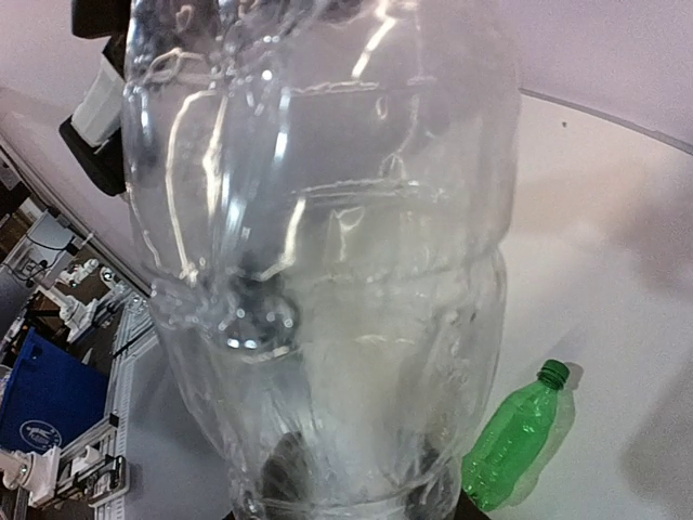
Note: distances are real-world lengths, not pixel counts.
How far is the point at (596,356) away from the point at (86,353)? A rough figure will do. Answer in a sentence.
The point at (596,356) and the point at (86,353) are 1536 millimetres apart.
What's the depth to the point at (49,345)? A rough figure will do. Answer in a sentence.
The distance between the lens and the point at (49,345) is 966 millimetres.
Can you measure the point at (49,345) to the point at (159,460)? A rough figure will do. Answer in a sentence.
The distance separating the point at (49,345) and the point at (159,460) is roughly 817 millimetres.
